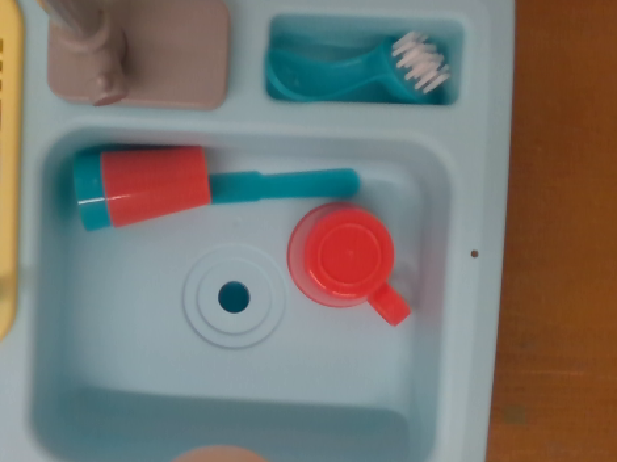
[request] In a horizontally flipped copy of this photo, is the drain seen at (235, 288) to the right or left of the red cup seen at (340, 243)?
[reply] Right.
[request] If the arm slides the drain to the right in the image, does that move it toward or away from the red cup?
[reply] Toward.
